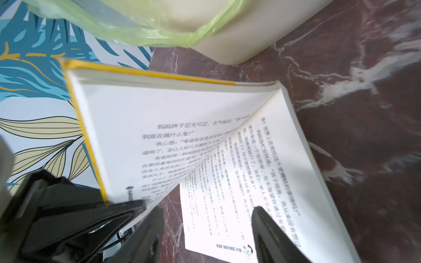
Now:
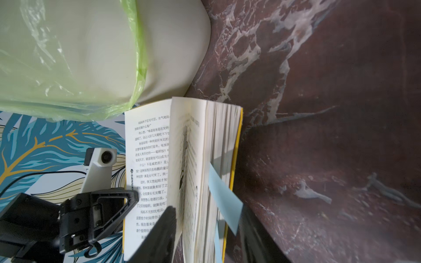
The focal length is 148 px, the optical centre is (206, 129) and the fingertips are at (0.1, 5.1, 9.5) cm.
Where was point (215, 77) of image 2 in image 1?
[343, 45]
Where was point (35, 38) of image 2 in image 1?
out of view
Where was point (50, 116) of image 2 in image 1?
[38, 4]
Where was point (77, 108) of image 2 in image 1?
[89, 6]
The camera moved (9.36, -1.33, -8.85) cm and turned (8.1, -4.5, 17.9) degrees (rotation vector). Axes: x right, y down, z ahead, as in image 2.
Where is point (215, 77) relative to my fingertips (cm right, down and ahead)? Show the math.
In image 1: (343, 45)
Lens distortion: small
Corrected for the turn = (343, 45) rotated by (-8.1, 4.5, -17.9) degrees = (323, 28)
Parallax in x = 323 - 215 = 108 px
Pixels from centre = 323 - 206 = 117 px
Depth = (focal length × move right - pixels from centre × move ahead) / parallax = (148 × 9.36 - 117 × (-8.85)) / 108 = (1385.28 - (-1035.45)) / 108 = 2420.73 / 108 = 22.4 cm
Right of the camera ≈ 1.3 cm
Down from the camera ≈ -7.4 cm
From the fingertips = (right, down, depth) - fingertips = (1.3, -7.4, 22.4) - (0.1, 5.1, 9.5) = (1.2, -12.5, 12.9) cm
Between the fingers? no
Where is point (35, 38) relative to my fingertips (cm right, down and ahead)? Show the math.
In image 1: out of view, so can't triangulate
Depth ≈ 12.9 cm
Right of the camera ≈ -15.0 cm
Down from the camera ≈ -7.4 cm
From the fingertips = (right, down, depth) - fingertips = (-15.0, -7.4, 12.9) - (0.1, 5.1, 9.5) = (-15.1, -12.5, 3.4) cm
Between the fingers? no
